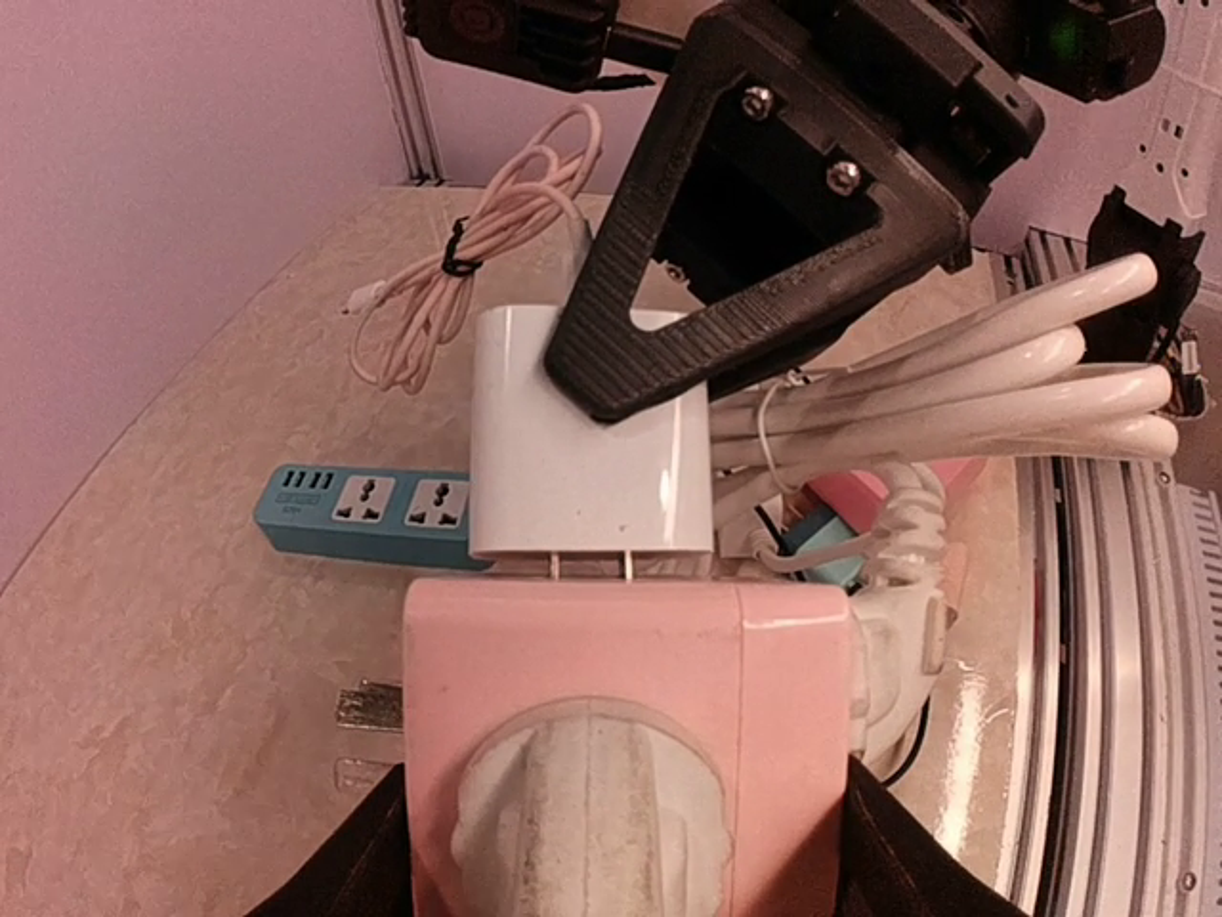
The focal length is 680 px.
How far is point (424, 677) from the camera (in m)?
0.078
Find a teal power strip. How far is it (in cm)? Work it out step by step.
Position in the image: (354, 514)
Endpoints: (370, 561), (374, 471)
Span in pixels = sqrt((374 - 370)^2 + (561 - 471)^2) = 90 px
Actual span ≈ 5.4 cm
Distance from the camera = focal length * actual span / span in pixels = 680 * 5.4 / 90 = 40.8 cm
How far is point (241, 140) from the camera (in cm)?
54.6
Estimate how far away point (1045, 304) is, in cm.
9.7
